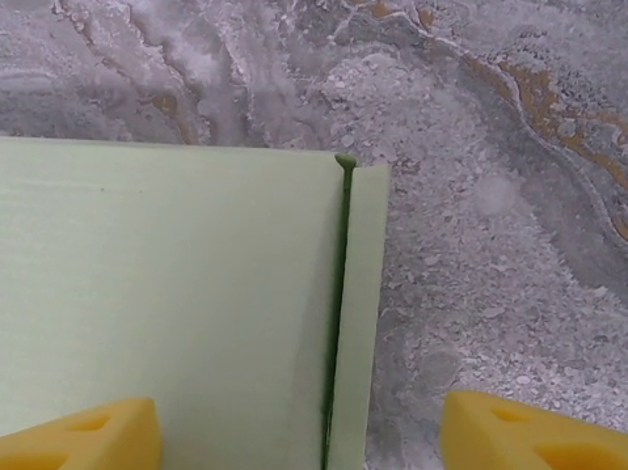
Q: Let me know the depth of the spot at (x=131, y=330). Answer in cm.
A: Approx. 10.7 cm
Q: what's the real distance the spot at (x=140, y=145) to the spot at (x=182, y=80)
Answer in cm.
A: Approx. 5.8 cm
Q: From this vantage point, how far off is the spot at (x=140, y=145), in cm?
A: Approx. 12.9 cm
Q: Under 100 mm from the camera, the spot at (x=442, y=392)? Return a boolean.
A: False
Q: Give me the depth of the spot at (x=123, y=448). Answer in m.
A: Approx. 0.078 m
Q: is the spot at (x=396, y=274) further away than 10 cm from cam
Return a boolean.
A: True
